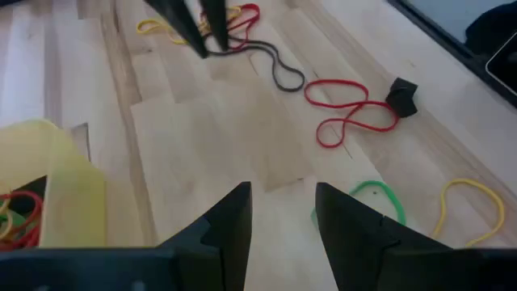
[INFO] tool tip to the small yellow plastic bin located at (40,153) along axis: 9 centimeters.
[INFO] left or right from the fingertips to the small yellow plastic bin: Left.
